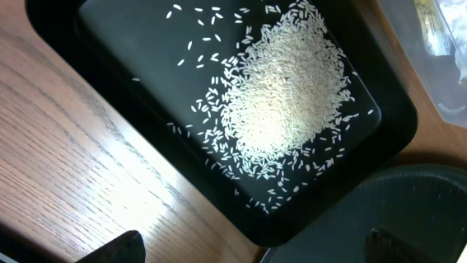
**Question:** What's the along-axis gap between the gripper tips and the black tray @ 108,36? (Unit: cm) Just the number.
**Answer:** 16

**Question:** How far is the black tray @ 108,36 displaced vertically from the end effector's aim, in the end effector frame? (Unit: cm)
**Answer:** up by 6

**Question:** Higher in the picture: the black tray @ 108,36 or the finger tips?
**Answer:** the black tray @ 108,36

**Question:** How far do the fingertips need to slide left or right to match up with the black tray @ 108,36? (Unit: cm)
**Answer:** left by 12

